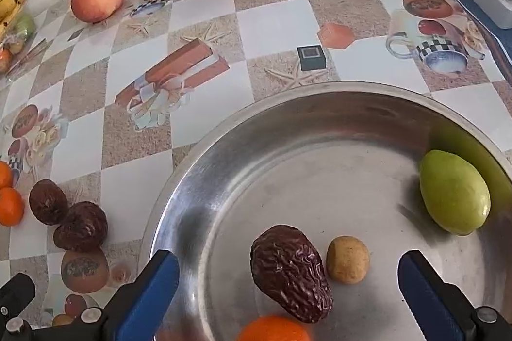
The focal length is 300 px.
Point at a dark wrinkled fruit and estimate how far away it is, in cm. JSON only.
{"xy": [286, 267], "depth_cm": 14.0}
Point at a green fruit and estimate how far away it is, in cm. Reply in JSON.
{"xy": [456, 194], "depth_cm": 14.4}
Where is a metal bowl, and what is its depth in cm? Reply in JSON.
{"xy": [324, 159], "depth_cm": 19.1}
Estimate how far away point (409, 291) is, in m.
0.100
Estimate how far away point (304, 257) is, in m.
0.142
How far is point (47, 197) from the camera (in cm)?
17.1
